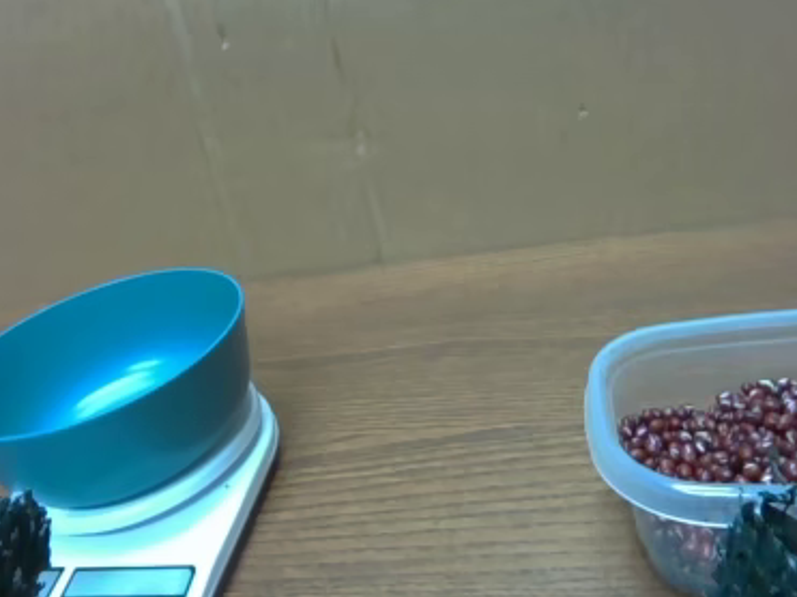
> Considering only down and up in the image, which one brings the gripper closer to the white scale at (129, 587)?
down
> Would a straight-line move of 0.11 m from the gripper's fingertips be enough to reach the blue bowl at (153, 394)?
no
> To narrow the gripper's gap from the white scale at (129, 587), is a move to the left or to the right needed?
left
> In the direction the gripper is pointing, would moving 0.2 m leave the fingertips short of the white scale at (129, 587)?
no
